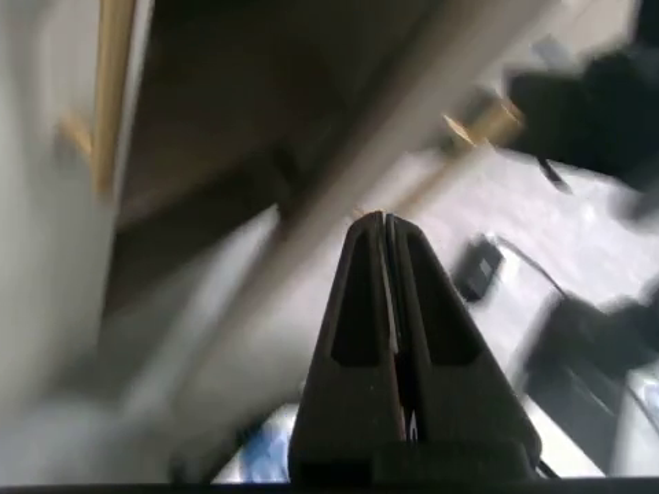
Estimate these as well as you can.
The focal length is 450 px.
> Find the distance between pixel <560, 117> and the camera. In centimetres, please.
22.5 centimetres
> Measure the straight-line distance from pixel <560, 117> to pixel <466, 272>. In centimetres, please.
102.4 centimetres
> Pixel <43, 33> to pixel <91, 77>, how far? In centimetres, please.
3.9 centimetres
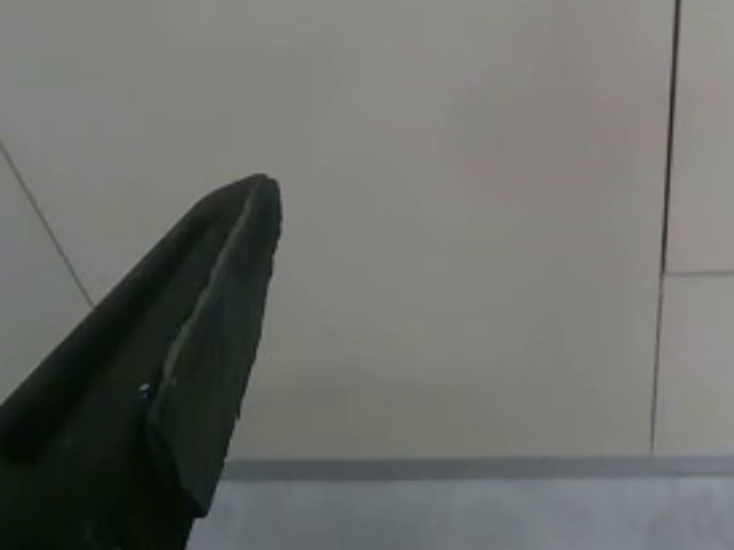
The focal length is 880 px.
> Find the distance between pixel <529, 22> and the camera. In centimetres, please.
44.0 centimetres
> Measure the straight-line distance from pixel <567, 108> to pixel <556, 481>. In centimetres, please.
44.0 centimetres
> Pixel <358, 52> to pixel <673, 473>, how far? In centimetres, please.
50.5 centimetres
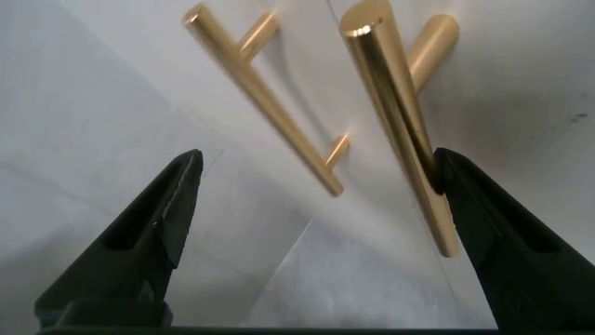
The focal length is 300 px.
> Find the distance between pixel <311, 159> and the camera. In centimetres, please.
18.7 centimetres
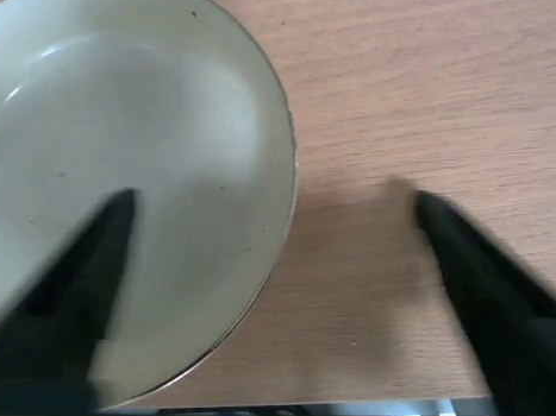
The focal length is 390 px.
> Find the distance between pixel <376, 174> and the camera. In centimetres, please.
15.0 centimetres
